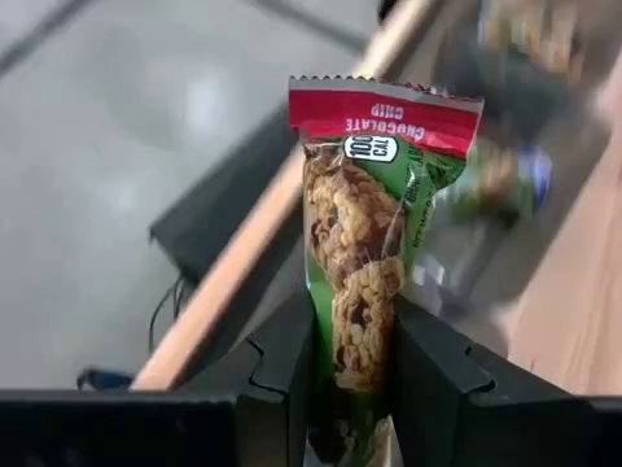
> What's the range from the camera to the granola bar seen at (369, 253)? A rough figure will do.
Roughly 9 centimeters.
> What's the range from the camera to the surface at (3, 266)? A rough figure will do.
Roughly 120 centimeters.
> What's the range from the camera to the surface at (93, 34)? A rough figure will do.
Roughly 160 centimeters.
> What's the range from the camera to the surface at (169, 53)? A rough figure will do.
Roughly 158 centimeters.
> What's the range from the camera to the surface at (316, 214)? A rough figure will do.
Roughly 10 centimeters.
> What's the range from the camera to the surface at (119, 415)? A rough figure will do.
Roughly 3 centimeters.
